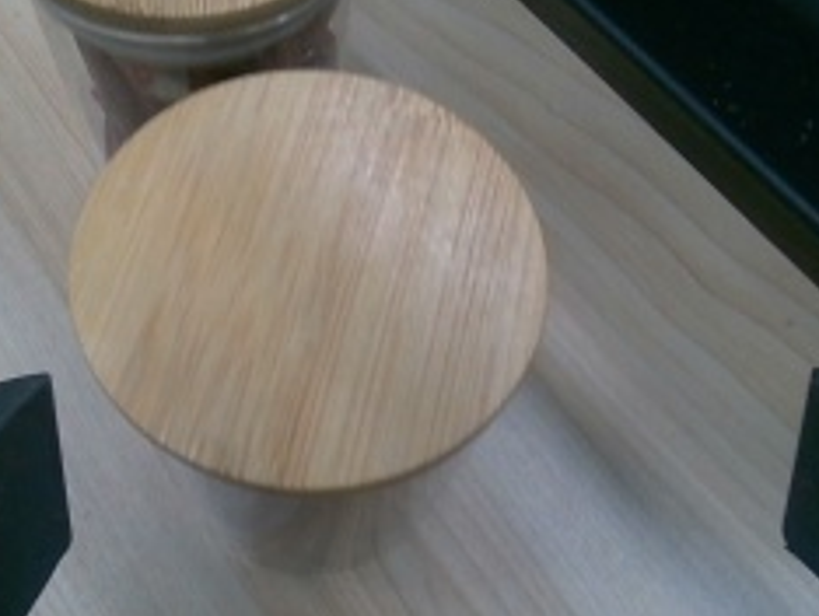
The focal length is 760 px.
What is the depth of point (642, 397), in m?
0.195
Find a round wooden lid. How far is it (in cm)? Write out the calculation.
Pixel: (309, 278)
Endpoints: (71, 281), (544, 281)
Apparent size = 544 - 71 = 473 px
Real size: about 6.5 cm
Distance = focal length * real size / apparent size = 760 * 6.5 / 473 = 10.4 cm
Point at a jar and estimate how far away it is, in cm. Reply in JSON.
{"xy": [197, 1], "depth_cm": 12.7}
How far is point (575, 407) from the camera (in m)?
0.193
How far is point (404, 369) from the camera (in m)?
0.101
